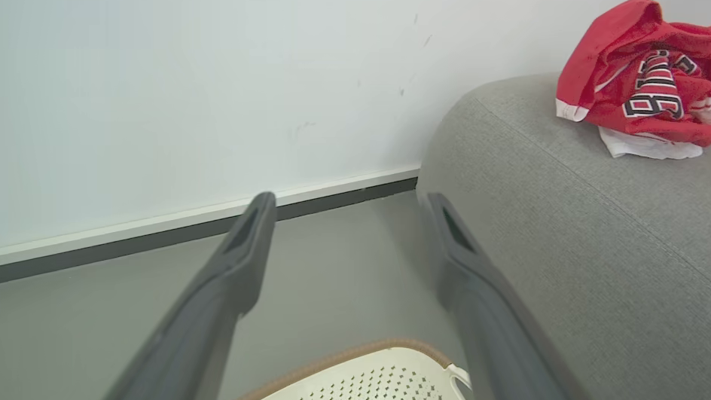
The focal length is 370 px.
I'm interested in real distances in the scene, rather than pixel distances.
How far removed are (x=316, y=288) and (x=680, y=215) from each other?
49.9cm

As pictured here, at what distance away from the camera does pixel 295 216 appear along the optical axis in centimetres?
73.6

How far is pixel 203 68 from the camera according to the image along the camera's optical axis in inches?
19.12

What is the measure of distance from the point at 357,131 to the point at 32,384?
2.006 ft

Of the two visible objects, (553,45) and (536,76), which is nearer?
(536,76)

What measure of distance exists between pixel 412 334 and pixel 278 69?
18.35 inches

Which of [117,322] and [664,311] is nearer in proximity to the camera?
[664,311]

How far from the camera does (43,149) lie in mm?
458

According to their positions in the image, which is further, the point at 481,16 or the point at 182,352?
the point at 481,16

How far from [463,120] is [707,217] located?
0.981 ft

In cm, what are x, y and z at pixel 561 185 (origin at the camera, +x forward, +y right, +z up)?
(42.5, 24.3, 1.7)

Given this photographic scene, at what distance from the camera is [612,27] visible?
387mm

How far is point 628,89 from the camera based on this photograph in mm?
395

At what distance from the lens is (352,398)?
45.9 centimetres

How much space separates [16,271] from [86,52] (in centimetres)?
38.3

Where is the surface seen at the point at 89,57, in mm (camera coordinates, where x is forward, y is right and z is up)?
(418, -323, 173)

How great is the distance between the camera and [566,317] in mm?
424

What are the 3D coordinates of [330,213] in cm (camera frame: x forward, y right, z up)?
(75.9, -5.1, -2.8)

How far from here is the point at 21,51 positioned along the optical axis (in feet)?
1.26

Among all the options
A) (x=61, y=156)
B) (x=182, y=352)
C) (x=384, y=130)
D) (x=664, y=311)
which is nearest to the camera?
(x=182, y=352)

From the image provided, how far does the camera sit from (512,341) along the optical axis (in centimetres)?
6.7

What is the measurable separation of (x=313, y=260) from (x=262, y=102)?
29.7cm

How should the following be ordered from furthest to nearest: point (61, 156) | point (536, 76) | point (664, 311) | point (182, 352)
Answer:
point (536, 76)
point (61, 156)
point (664, 311)
point (182, 352)
